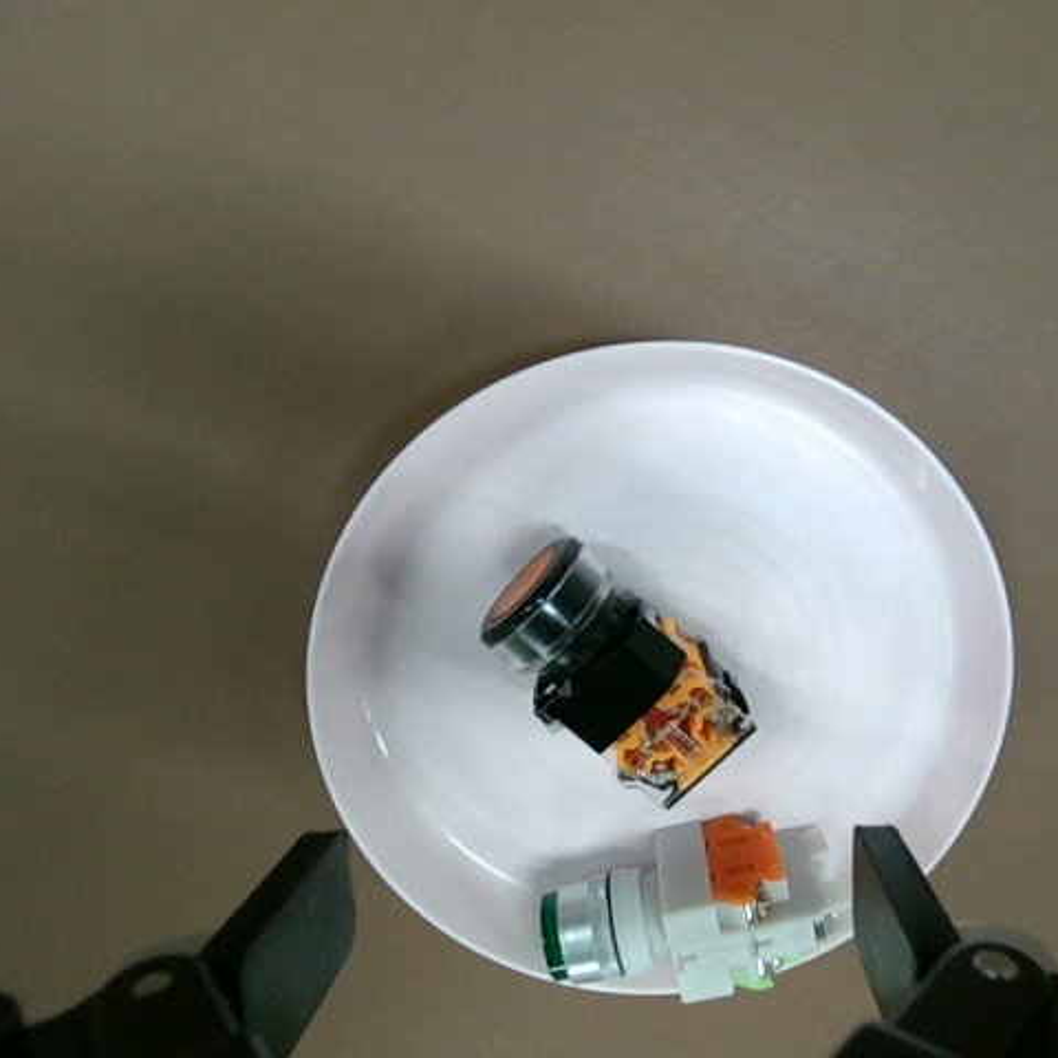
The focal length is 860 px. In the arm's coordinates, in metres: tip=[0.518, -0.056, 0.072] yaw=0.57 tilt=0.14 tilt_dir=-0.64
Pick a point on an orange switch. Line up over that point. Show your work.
Orange switch: at (609, 660)
Going straight down, the gripper lands at: (601, 732)
Gap right in the image ≈ 0.002 m
Gap up in the image ≈ 0.019 m
Image right, in the arm's axes = (cos(yaw), sin(yaw)) = (cos(0.57), sin(0.57)) = (0.842, 0.540)
Image up, in the arm's axes = (-sin(yaw), cos(yaw)) = (-0.540, 0.842)
Move = gap right × image right + gap up × image up = 0.002 × (0.842, 0.540) + 0.019 × (-0.540, 0.842) = (-0.009, 0.017) m
Target = tip + move = (0.518, -0.056) + (-0.009, 0.017) = (0.509, -0.039) m
Distance to move = √((-0.009)² + 0.017²) = 0.019 m
Already lined up (within 0.02 m)? 0.019 < 0.02, so yes
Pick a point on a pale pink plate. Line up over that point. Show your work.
Pale pink plate: at (829, 552)
Going straight down, the gripper lands at: (601, 732)
Gap right in the image ≈ 0.061 m
Gap up in the image ≈ 0.037 m
Image right, in the arm's axes = (cos(yaw), sin(yaw)) = (cos(0.57), sin(0.57)) = (0.842, 0.540)
Image up, in the arm's axes = (-sin(yaw), cos(yaw)) = (-0.540, 0.842)
Move = gap right × image right + gap up × image up = 0.061 × (0.842, 0.540) + 0.037 × (-0.540, 0.842) = (0.031, 0.064) m
Target = tip + move = (0.518, -0.056) + (0.031, 0.064) = (0.549, 0.008) m
Distance to move = √(0.031² + 0.064²) = 0.071 m
Already lined up (within 0.02 m)? 0.071 ≥ 0.02, so no
